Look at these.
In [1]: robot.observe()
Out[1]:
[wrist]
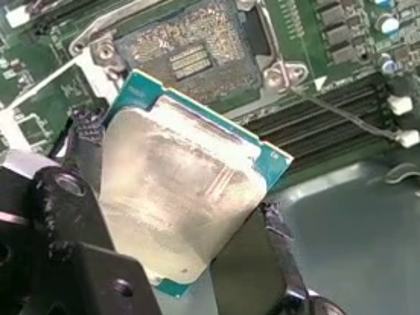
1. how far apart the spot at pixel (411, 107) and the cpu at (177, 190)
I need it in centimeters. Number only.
20.3
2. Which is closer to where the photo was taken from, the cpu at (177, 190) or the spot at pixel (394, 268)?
cpu at (177, 190)
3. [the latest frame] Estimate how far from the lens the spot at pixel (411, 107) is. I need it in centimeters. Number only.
31.6
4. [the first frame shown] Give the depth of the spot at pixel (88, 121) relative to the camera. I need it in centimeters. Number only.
14.2
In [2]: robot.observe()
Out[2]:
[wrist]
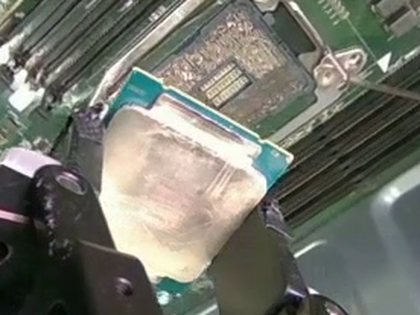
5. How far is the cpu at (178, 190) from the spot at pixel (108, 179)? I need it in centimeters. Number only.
1.7
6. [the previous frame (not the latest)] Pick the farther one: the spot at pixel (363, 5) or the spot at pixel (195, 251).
spot at pixel (363, 5)
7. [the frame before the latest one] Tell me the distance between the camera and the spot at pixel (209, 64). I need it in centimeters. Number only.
30.6
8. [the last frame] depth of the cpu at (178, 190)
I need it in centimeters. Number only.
14.8
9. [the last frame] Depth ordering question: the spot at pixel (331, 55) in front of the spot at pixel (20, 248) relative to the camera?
no
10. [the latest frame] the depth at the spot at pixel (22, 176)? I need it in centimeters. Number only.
11.5
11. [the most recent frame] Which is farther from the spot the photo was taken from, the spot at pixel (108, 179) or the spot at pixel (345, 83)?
spot at pixel (345, 83)
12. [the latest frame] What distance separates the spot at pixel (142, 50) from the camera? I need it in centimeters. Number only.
25.3
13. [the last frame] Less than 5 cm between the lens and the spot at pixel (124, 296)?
no
